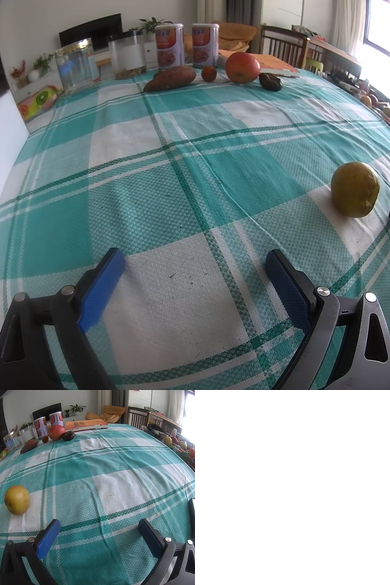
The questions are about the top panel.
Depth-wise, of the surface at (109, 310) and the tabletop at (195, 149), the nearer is the surface at (109, 310).
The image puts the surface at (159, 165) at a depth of 166 mm.
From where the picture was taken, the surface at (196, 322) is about 88 mm away.
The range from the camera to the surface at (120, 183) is 152 mm.
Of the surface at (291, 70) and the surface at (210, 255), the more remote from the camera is the surface at (291, 70).
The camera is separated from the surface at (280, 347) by 75 mm.
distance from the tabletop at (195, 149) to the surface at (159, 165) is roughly 38 mm
